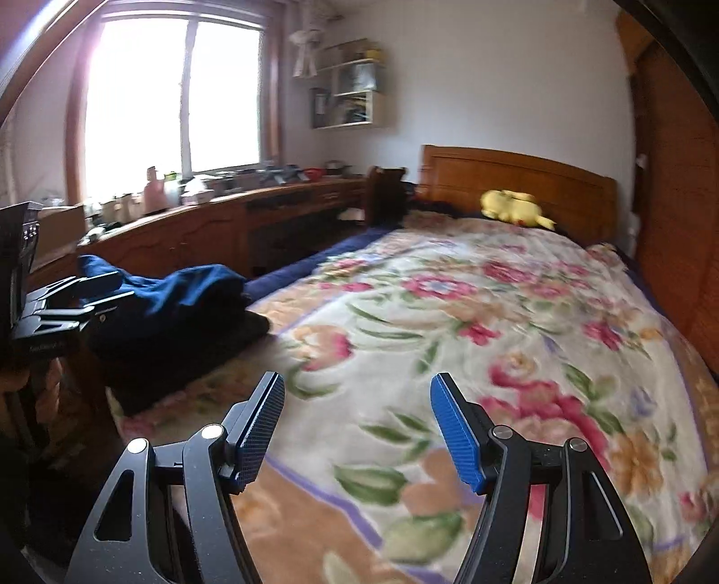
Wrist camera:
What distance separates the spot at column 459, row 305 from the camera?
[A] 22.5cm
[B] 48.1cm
B
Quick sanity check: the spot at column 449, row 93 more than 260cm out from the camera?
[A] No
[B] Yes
A
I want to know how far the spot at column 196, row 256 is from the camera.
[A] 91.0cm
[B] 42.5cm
A
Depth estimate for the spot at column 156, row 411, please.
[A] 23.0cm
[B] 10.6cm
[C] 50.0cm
A
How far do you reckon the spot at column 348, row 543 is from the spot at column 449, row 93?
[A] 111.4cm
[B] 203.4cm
B
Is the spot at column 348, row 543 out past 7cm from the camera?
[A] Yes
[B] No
A
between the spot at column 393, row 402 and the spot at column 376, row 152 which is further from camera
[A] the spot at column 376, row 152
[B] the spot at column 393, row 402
A
